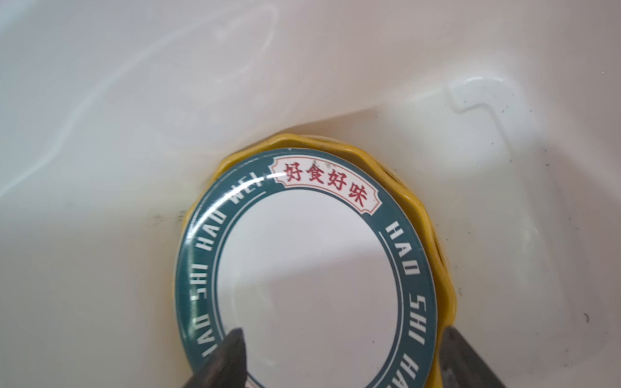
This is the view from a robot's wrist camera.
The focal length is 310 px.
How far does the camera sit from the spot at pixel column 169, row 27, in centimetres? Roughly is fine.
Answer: Maybe 9 centimetres.
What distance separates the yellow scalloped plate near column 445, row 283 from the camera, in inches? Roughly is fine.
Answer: Depth: 7 inches.
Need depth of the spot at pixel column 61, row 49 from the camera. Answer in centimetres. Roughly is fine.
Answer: 9 centimetres from the camera.
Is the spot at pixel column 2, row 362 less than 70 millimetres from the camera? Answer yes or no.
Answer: No
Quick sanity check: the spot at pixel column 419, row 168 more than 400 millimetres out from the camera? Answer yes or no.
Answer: No
